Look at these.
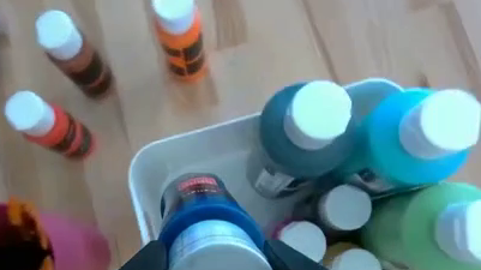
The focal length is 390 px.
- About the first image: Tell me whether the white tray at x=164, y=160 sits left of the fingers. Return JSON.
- {"value": true}
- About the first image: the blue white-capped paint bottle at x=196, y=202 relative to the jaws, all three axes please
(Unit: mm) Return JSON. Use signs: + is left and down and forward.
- {"left_mm": 8, "down_mm": -13, "forward_mm": 9}
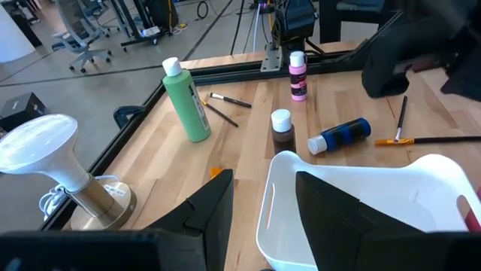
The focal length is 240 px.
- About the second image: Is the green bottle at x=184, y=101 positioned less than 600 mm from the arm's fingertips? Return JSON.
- {"value": true}
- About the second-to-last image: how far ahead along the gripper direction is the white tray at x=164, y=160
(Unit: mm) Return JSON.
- {"value_mm": 199}
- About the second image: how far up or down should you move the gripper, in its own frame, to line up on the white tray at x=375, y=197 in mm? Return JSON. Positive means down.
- {"down_mm": 123}
